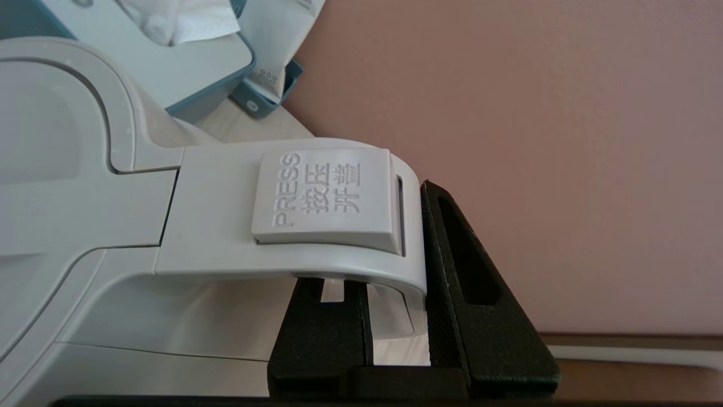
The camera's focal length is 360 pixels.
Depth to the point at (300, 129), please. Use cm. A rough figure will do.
44 centimeters, roughly.
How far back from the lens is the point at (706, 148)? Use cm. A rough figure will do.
Close to 33 centimeters.
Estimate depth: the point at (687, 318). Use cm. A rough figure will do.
Roughly 53 centimeters.
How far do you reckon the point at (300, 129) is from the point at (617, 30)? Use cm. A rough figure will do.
About 32 centimeters apart.
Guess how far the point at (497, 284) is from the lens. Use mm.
83 millimeters or so.
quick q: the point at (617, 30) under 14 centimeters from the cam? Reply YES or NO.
NO
